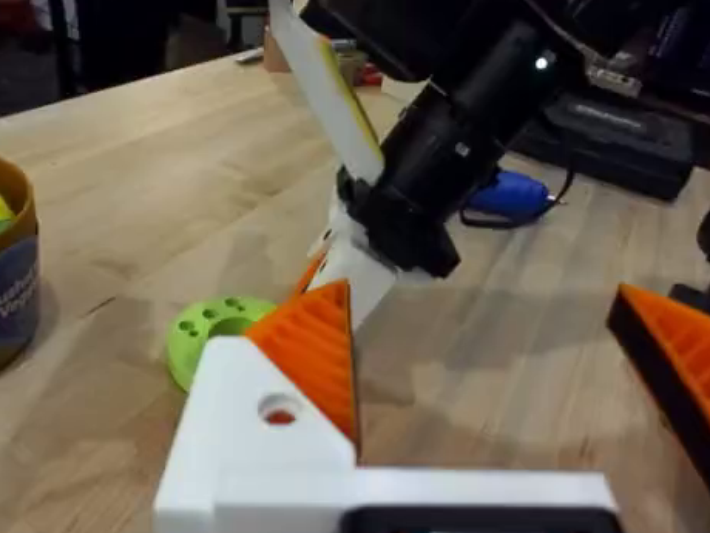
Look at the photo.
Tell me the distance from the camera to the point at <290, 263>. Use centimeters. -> 47.9 cm.
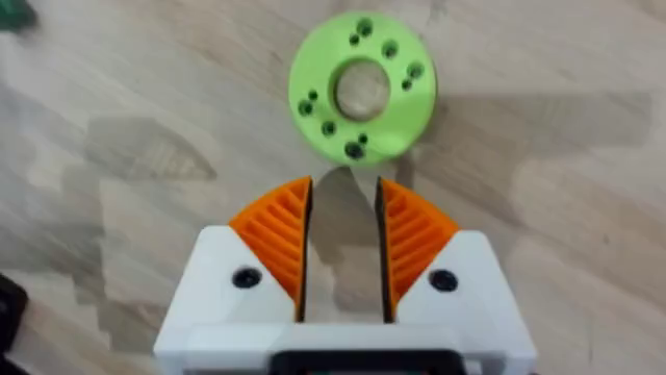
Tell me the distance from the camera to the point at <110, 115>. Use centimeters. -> 28.2 cm.
